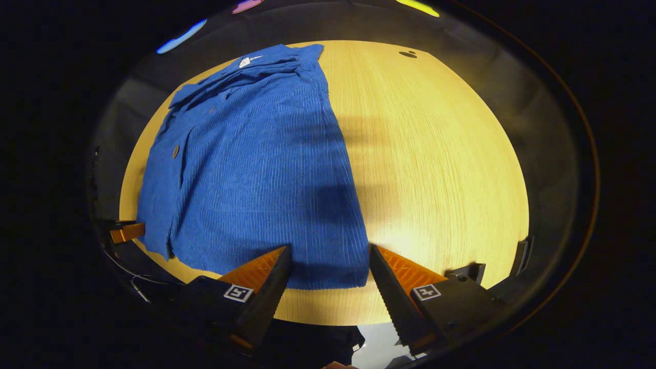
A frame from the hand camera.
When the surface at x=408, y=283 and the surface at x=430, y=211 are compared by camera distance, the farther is the surface at x=430, y=211.
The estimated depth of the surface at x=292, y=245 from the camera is 0.142 m.
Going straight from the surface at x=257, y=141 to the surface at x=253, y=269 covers 0.152 m.
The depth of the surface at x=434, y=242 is 0.134 m.
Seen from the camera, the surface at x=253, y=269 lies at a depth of 0.099 m.
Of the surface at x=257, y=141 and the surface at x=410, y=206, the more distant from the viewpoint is the surface at x=257, y=141.
